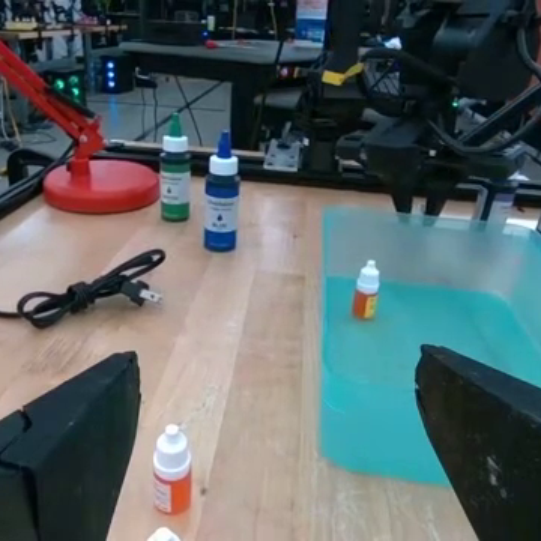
Input: Tell me if the tiny bottle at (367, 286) is on the right or left side of the gripper as shown in the photo.
Output: Right.
Input: Which direction in the image, down or up, should the tiny bottle be moved toward the white cap at (173, 456)?
Output: Down.
Input: State which side of the image the white cap at (173, 456) should be moved toward to align with the gripper.
Output: Right.
